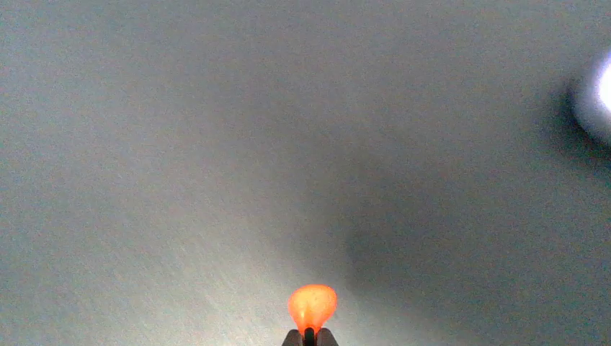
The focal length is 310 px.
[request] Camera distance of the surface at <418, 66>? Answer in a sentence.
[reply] The range from the camera to the surface at <418, 66> is 6.4in.
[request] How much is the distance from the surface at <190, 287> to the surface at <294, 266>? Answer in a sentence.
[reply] In the real scene, the surface at <190, 287> and the surface at <294, 266> are separated by 2.2in, point to point.
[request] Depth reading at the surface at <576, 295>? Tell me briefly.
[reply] From the lens, the surface at <576, 295> is about 5.4in away.
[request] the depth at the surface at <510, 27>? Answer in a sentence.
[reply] From the look of it, the surface at <510, 27> is 6.3in from the camera.
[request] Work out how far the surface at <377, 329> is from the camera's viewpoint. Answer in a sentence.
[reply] Along the camera's viewing axis, the surface at <377, 329> is 5.7in out.
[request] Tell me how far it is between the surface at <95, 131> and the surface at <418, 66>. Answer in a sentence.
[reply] distance from the surface at <95, 131> to the surface at <418, 66> is roughly 7.3in
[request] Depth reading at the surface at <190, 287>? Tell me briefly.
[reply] The surface at <190, 287> is at a depth of 6.3in.
